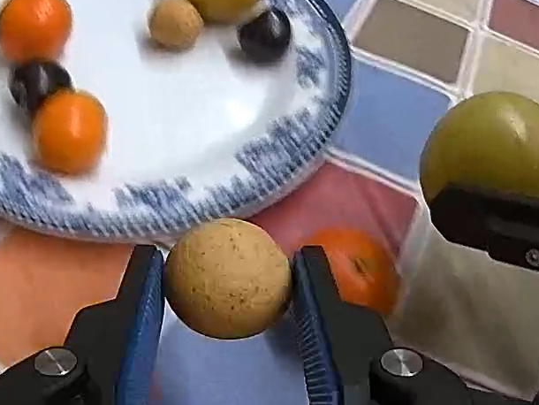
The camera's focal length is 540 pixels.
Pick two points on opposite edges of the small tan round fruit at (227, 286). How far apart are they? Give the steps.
Real span: about 2.6 cm
Edges: (227, 218), (227, 340)
Span in pixels = 340 - 218 = 122 px
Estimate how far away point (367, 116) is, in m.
0.261
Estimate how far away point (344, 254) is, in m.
0.172
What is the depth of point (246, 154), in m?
0.227
